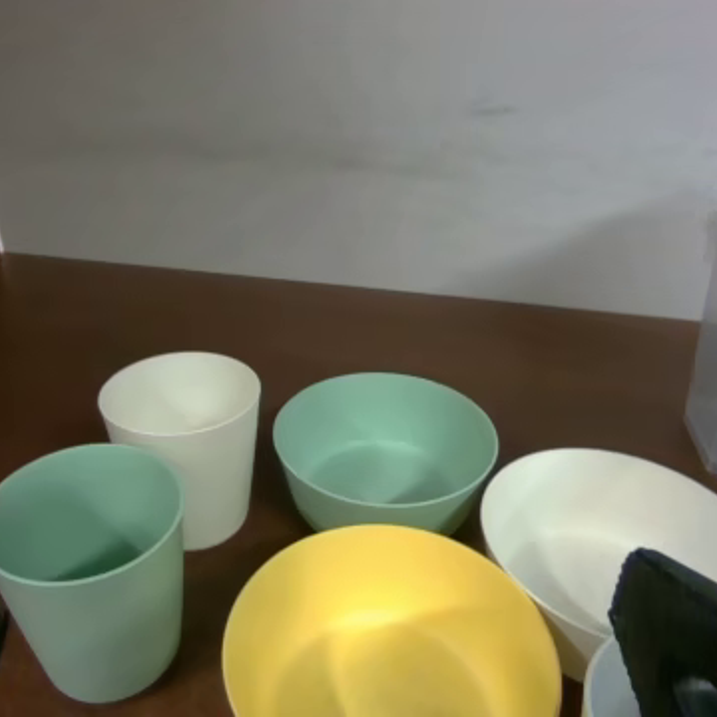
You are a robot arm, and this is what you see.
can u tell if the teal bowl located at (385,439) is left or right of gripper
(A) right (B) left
A
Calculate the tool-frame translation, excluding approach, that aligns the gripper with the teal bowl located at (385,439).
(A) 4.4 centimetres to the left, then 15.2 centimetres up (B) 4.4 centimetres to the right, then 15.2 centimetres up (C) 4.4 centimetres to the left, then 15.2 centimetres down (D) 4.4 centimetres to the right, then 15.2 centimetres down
D
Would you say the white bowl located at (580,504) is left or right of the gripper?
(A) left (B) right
B
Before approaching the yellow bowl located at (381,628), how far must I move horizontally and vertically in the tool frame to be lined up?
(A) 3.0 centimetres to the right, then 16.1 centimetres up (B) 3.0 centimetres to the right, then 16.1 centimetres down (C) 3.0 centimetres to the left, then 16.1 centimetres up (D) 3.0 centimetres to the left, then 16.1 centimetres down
B
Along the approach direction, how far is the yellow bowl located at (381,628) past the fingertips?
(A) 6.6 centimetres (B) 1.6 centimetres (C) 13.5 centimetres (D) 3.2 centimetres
C
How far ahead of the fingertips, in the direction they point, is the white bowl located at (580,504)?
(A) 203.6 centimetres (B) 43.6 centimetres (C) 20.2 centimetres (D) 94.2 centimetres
C
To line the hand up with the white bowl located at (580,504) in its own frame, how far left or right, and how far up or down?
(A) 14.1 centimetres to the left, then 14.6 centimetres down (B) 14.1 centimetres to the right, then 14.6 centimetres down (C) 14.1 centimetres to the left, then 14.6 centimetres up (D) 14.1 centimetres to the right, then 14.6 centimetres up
B
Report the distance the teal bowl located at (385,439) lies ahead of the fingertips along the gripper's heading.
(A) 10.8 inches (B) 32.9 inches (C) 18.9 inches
A
